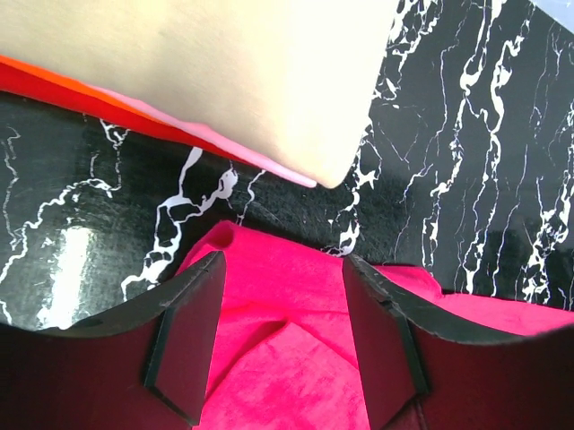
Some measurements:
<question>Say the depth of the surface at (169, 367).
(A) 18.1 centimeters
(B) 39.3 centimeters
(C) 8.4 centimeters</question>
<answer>C</answer>
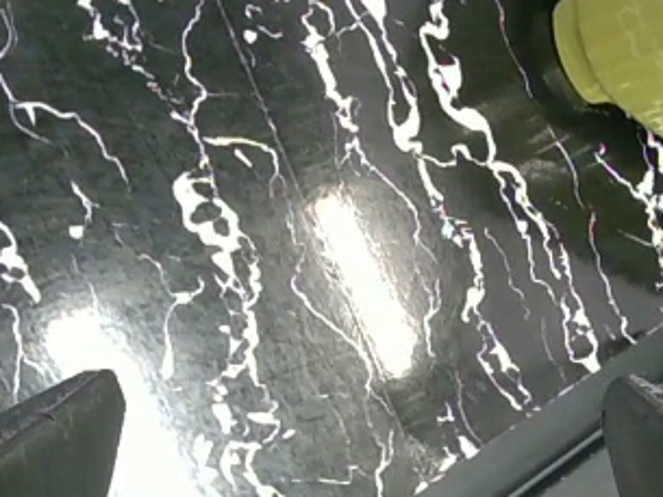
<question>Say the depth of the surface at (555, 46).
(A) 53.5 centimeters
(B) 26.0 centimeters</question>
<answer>A</answer>
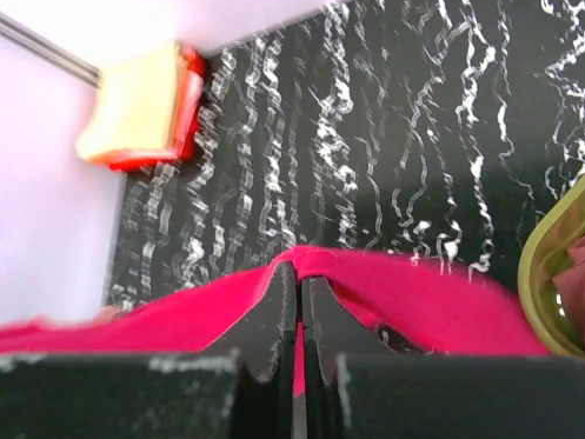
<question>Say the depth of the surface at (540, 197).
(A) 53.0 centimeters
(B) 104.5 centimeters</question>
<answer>A</answer>
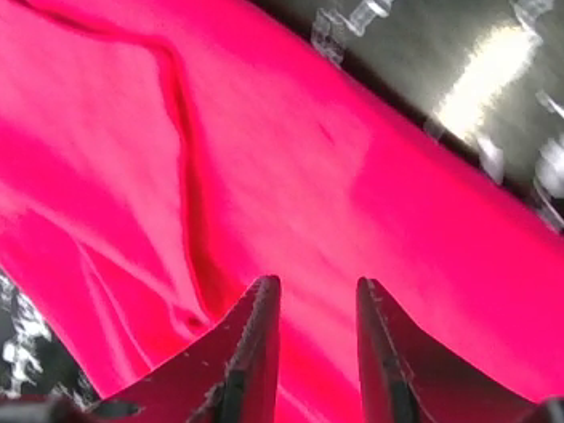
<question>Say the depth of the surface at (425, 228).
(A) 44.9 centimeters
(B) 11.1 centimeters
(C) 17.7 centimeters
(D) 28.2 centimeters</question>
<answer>C</answer>
